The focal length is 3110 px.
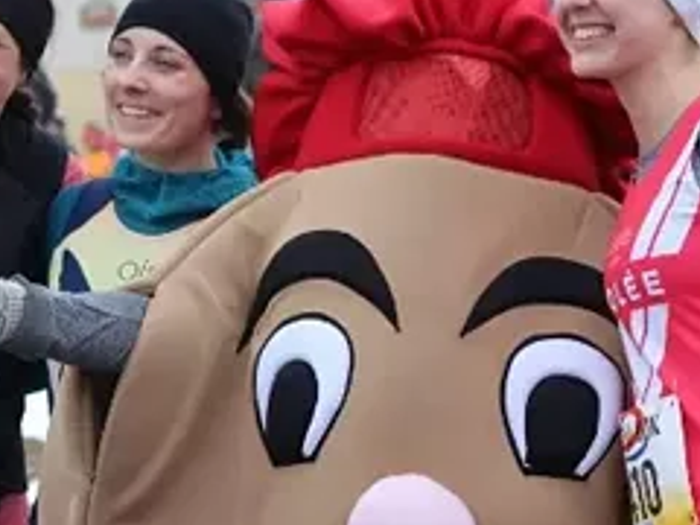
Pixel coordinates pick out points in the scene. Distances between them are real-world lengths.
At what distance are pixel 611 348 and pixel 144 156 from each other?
942 mm

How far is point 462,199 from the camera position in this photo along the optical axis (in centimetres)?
463

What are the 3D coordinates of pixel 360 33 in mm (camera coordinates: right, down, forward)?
(15, -347, 4711)

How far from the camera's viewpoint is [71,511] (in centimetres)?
467

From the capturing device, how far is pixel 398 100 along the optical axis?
15.5 ft

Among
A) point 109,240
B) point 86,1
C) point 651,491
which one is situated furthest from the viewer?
point 86,1

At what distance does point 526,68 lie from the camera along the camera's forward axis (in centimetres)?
472

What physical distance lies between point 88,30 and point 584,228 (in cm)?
3705

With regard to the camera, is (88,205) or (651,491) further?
(88,205)

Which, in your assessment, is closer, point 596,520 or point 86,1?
point 596,520

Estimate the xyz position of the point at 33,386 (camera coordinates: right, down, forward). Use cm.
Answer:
(-53, 21, 522)

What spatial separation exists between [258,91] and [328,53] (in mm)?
197

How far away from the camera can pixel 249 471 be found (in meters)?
4.58

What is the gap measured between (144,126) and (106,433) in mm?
624

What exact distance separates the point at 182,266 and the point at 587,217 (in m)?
0.62

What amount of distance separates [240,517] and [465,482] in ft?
1.18

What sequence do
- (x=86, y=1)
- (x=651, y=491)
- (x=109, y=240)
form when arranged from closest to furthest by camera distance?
(x=651, y=491) → (x=109, y=240) → (x=86, y=1)

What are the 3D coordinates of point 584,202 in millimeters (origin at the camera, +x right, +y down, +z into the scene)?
(353, -90, 4683)

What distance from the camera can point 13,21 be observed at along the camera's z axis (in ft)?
16.7

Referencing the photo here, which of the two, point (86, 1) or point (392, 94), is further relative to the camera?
point (86, 1)

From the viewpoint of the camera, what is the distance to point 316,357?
14.9ft

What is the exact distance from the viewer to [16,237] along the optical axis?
5092mm

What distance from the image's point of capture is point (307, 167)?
4804 millimetres
